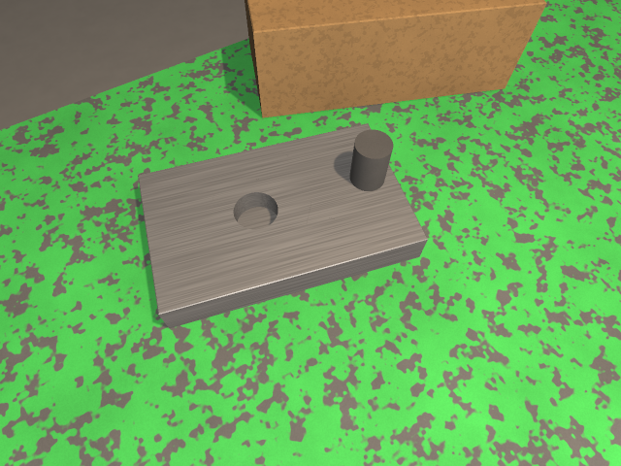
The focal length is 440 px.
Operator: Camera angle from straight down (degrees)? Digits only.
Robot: 31
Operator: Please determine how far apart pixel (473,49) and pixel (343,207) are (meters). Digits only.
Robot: 0.158
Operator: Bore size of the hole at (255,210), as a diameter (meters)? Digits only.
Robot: 0.027
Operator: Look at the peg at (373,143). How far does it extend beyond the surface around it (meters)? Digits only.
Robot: 0.031
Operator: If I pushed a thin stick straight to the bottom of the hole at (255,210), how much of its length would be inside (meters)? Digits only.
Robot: 0.016
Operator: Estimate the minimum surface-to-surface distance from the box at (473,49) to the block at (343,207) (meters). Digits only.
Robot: 0.039
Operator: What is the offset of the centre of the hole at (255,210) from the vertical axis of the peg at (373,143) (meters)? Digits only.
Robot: 0.074
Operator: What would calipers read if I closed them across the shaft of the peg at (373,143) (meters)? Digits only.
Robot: 0.022
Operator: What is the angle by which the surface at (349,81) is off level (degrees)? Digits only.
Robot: 90
